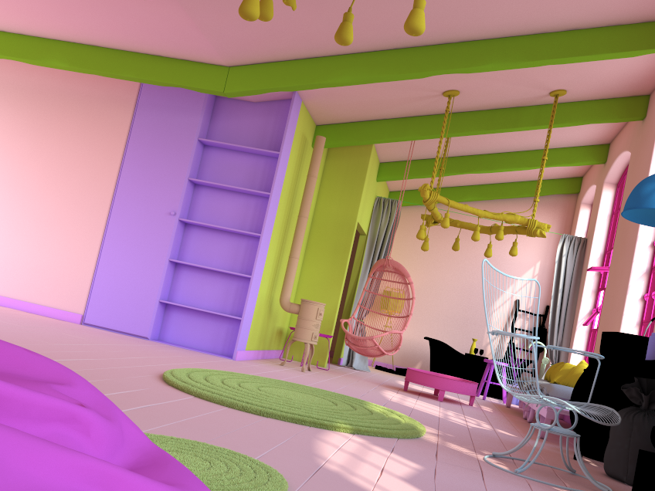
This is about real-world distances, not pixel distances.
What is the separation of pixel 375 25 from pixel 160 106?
9.55ft

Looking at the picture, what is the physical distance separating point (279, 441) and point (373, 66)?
4.45m

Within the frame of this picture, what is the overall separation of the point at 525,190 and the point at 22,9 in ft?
28.6

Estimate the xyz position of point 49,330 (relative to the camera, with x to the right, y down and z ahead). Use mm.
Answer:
(-2552, 786, 6314)

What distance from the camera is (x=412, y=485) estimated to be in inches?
117

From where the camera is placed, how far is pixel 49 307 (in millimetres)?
7826

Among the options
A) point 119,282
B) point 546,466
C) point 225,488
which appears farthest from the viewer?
point 119,282

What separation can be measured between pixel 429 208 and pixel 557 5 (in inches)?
107

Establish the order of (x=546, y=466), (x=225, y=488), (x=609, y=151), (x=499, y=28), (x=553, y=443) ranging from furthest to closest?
(x=609, y=151)
(x=499, y=28)
(x=553, y=443)
(x=546, y=466)
(x=225, y=488)

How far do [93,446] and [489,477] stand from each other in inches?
112

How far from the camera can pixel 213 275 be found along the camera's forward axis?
782 cm

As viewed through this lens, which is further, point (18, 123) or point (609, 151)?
point (609, 151)

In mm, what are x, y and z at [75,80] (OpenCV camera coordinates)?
(-2976, -1944, 8208)

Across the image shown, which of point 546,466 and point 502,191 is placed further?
point 502,191

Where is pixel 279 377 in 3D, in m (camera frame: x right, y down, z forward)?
(-0.47, 1.28, 6.63)

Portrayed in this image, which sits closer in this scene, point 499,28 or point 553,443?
point 553,443

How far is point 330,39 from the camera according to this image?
21.4ft

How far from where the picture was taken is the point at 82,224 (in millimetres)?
7925

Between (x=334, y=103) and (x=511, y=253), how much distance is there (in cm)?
273

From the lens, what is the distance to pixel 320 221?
9727mm

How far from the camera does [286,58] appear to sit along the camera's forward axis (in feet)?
22.6

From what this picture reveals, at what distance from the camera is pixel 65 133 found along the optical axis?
8130mm

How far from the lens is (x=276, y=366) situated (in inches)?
309
